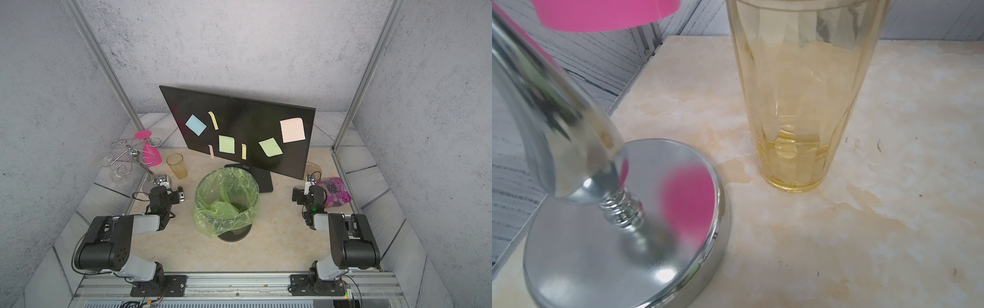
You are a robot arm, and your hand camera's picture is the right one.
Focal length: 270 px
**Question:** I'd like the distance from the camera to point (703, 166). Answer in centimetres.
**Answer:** 21.0 cm

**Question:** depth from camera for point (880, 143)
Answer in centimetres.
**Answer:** 23.1 cm

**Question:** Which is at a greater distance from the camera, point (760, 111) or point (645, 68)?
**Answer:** Point (645, 68)

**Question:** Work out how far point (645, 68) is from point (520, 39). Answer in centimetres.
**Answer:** 25.7 cm

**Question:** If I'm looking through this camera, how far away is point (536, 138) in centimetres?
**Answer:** 11.7 cm

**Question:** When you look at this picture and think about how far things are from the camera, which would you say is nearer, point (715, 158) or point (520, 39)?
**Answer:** Point (520, 39)

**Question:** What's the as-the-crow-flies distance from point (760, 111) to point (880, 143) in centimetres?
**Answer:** 13.5 cm

